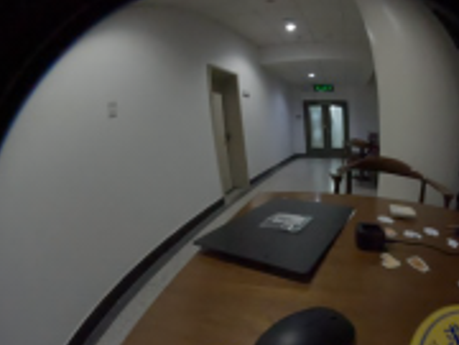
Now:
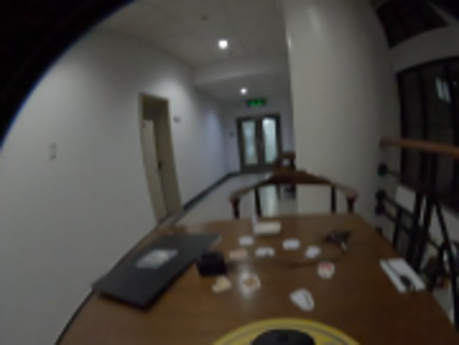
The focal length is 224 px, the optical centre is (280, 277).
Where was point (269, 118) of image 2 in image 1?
[336, 105]
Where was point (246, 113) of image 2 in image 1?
[313, 97]
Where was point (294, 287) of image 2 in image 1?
[458, 276]
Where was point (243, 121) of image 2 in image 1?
[310, 105]
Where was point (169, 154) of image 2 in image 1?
[238, 128]
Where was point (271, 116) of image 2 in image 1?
[338, 103]
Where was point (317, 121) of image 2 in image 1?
[406, 113]
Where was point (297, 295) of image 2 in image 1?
out of view
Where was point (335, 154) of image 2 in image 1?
[423, 149]
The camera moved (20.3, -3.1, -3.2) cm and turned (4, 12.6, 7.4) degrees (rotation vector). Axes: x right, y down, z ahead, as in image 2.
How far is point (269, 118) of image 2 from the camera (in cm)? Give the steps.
In image 1: (336, 105)
Lens distortion: too large to triangulate
Depth by eye ≈ 548.9 cm
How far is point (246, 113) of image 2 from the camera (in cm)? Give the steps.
In image 1: (313, 97)
Lens distortion: too large to triangulate
Depth by eye ≈ 535.9 cm
